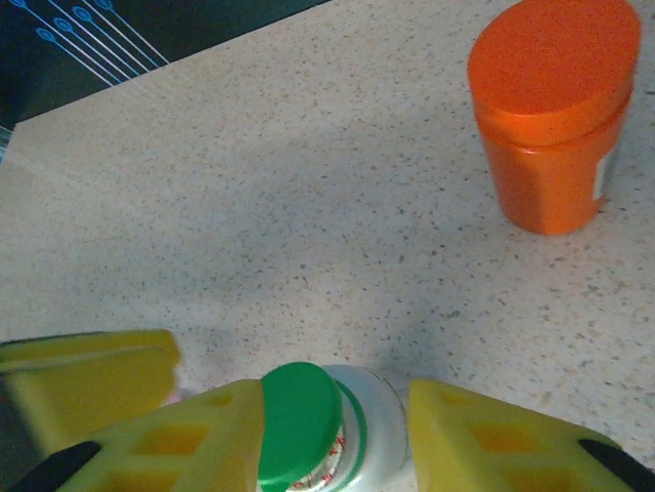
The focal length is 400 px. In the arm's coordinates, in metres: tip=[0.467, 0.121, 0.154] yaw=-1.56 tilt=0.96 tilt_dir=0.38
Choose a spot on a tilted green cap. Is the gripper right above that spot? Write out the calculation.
Tilted green cap: at (297, 420)
Where the gripper would land: (457, 413)
Offset right in the image: about -0.027 m
Offset up in the image: about -0.004 m
Image right, in the arm's axes = (cos(yaw), sin(yaw)) = (cos(-1.56), sin(-1.56)) = (0.011, -1.000)
Image up, in the arm's axes = (-sin(yaw), cos(yaw)) = (1.000, 0.011)
Move = offset right * image right + offset up * image up = -0.027 * (0.011, -1.000) + (-0.004) * (1.000, 0.011) = (-0.004, 0.027) m
Target = tip + move = (0.467, 0.121) + (-0.004, 0.027) = (0.463, 0.148) m
Distance to move = sqrt((-0.004)^2 + 0.027^2) = 0.027 m
Lined up (within 0.02 m)? 0.027 >= 0.02, so no
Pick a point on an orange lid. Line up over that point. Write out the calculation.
Orange lid: at (553, 63)
Where the gripper would land: (457, 413)
Offset right in the image: about 0.066 m
Offset up in the image: about 0.100 m
Image right, in the arm's axes = (cos(yaw), sin(yaw)) = (cos(-1.56), sin(-1.56)) = (0.011, -1.000)
Image up, in the arm's axes = (-sin(yaw), cos(yaw)) = (1.000, 0.011)
Move = offset right * image right + offset up * image up = 0.066 * (0.011, -1.000) + 0.100 * (1.000, 0.011) = (0.101, -0.065) m
Target = tip + move = (0.467, 0.121) + (0.101, -0.065) = (0.568, 0.056) m
Distance to move = sqrt(0.101^2 + (-0.065)^2) = 0.120 m
Already lined up (within 0.02 m)? 0.120 >= 0.02, so no
